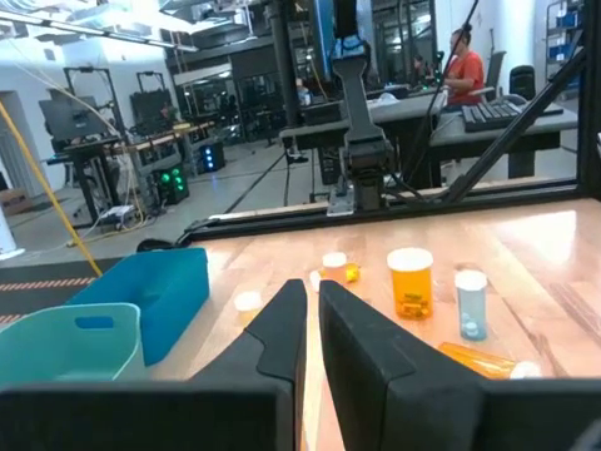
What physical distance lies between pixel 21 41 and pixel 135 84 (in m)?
1.486

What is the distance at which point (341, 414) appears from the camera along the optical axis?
0.085m

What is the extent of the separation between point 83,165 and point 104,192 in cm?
45.4

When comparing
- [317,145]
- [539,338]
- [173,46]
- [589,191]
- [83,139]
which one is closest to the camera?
[539,338]

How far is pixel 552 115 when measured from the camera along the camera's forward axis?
107.8cm

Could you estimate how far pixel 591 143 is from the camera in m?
0.670

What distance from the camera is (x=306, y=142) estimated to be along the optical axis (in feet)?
4.069

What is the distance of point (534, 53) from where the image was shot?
4.784m

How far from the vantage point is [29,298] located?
2.821m

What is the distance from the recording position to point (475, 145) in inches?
41.80

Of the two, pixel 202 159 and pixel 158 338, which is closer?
pixel 158 338

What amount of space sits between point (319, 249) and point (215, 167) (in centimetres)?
513.9

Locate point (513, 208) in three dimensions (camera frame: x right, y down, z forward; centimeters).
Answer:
(36.0, -2.8, 70.5)

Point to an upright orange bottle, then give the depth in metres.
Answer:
(411, 282), 0.419 metres

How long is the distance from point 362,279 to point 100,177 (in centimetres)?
453.9

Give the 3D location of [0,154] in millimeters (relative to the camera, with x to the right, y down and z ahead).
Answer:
(-4511, -1066, 5792)

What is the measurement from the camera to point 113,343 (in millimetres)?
403

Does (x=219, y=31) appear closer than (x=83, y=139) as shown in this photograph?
No
